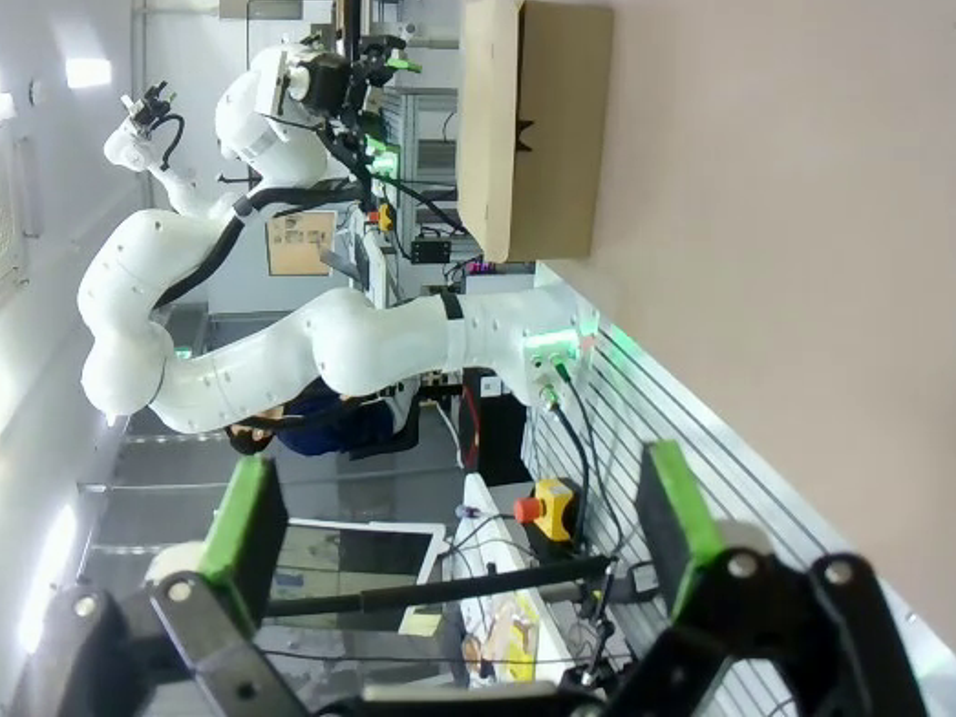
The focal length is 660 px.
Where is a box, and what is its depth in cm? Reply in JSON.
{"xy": [534, 53], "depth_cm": 58.8}
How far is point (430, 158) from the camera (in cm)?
258.6
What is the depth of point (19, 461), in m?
2.876
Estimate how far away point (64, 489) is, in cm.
339.9
